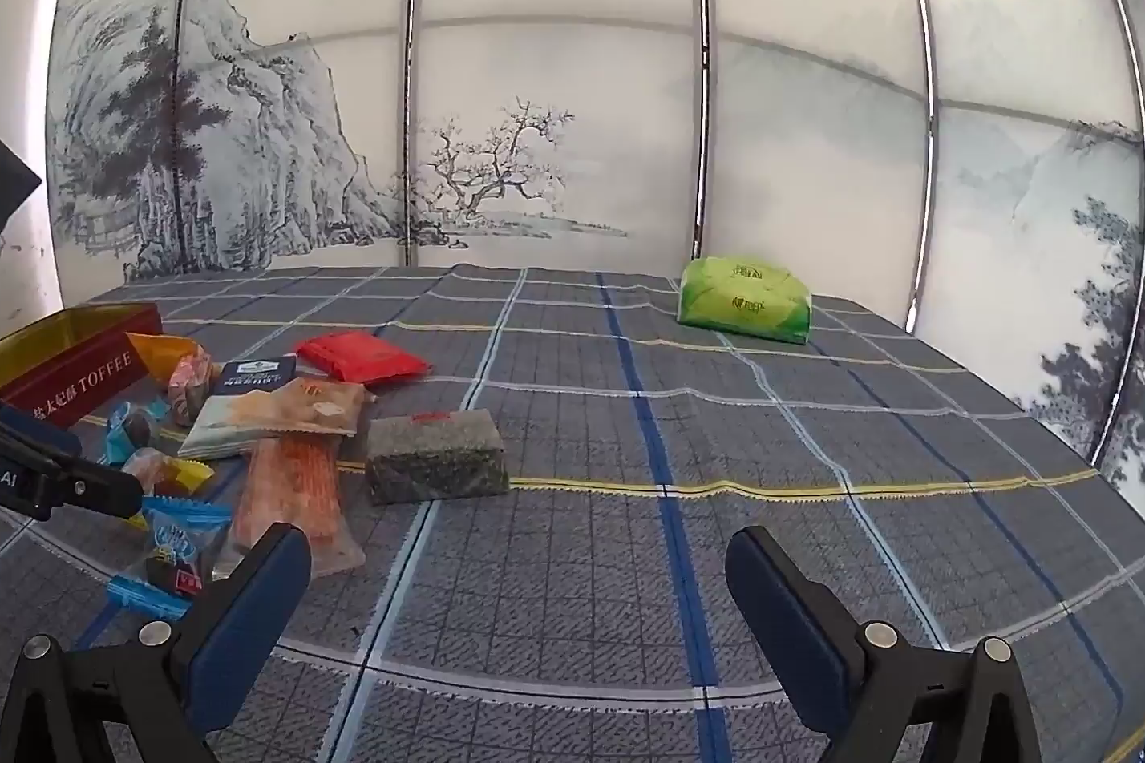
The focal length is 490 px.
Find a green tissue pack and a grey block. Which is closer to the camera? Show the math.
Green tissue pack: pixel (725, 293), depth ≈ 44.8 cm
Grey block: pixel (449, 456), depth ≈ 21.3 cm
Comparison: 21.3 < 44.8
Closer to the camera: grey block
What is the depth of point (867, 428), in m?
0.294
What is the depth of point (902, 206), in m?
0.666
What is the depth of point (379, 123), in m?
0.743
